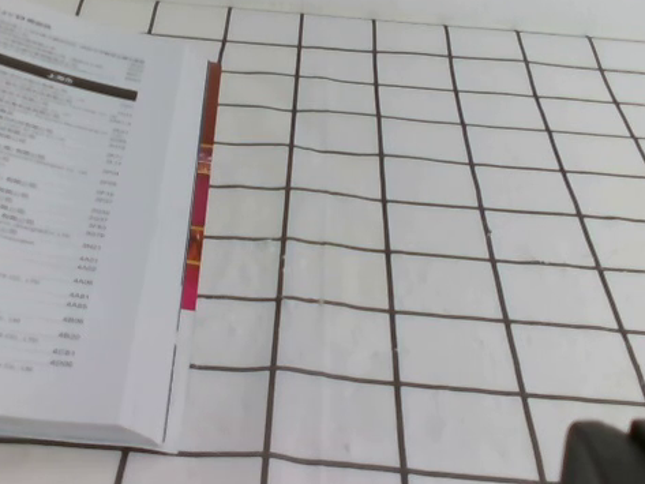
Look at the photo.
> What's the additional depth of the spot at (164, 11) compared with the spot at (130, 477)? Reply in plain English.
Seen from the camera, the spot at (164, 11) lies further off than the spot at (130, 477) by about 0.270 metres.
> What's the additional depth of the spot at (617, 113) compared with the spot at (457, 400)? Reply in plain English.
Seen from the camera, the spot at (617, 113) lies further off than the spot at (457, 400) by about 0.184 metres.
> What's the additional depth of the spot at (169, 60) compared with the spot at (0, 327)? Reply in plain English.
Seen from the camera, the spot at (169, 60) lies further off than the spot at (0, 327) by about 0.172 metres.
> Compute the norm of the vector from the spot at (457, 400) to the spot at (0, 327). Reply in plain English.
The distance of the spot at (457, 400) from the spot at (0, 327) is about 0.174 metres.
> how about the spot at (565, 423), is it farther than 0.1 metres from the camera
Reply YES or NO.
YES
